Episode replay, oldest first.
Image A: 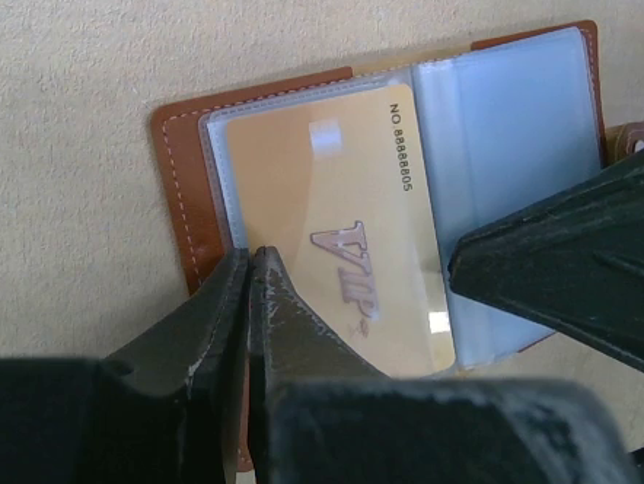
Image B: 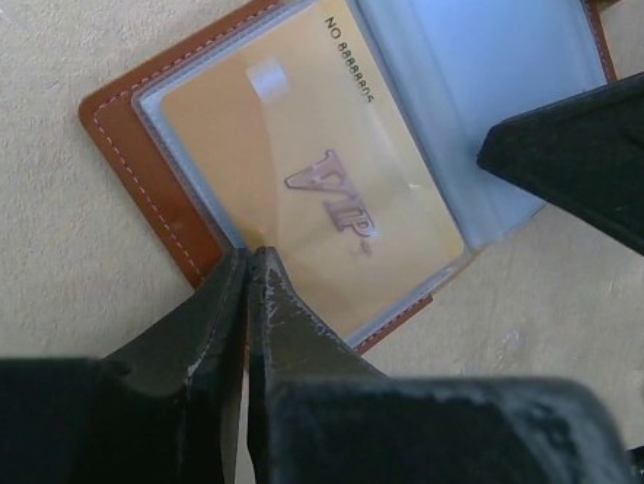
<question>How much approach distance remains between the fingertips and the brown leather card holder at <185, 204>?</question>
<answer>11 mm</answer>
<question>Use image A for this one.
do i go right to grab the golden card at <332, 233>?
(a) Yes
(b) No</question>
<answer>(a) Yes</answer>
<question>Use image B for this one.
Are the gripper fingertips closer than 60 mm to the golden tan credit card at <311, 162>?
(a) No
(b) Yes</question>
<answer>(b) Yes</answer>
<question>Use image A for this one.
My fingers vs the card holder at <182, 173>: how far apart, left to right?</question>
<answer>left: 17 mm</answer>
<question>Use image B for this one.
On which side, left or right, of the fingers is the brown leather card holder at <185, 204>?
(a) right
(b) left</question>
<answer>(b) left</answer>
